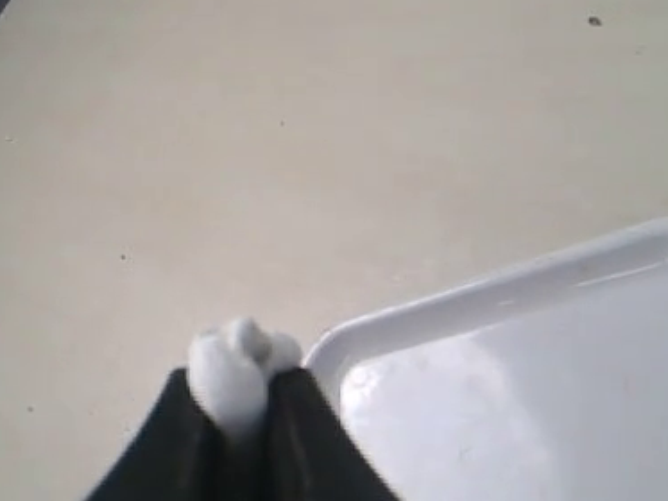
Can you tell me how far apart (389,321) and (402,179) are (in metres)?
0.084

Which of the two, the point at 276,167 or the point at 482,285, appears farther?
the point at 276,167

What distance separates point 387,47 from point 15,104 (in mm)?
404

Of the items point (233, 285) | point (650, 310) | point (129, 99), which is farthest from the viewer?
point (129, 99)

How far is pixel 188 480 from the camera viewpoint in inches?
3.40

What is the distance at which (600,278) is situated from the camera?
0.363 meters

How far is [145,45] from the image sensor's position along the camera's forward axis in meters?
0.677

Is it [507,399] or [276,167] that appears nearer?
[507,399]

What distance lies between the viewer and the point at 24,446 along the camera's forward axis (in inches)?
20.50

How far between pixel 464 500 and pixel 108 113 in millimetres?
427

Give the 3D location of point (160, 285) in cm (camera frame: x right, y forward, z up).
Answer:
(-10.3, 52.1, -2.1)

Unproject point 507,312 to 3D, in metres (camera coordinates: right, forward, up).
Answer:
(0.071, 0.379, -0.025)

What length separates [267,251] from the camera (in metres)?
0.483

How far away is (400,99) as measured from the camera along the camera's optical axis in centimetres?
48.2

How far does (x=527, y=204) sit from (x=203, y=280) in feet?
0.629

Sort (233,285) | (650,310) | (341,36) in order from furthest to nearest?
(341,36)
(233,285)
(650,310)

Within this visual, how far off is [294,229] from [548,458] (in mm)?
191

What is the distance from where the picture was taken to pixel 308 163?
0.499 metres

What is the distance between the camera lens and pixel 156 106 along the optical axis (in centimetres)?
62.4

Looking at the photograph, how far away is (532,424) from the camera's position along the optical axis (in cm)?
35.1

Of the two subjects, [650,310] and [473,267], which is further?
[473,267]

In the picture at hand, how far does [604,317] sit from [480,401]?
0.058m

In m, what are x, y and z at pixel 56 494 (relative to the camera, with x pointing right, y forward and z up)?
(-0.152, 0.483, -0.134)
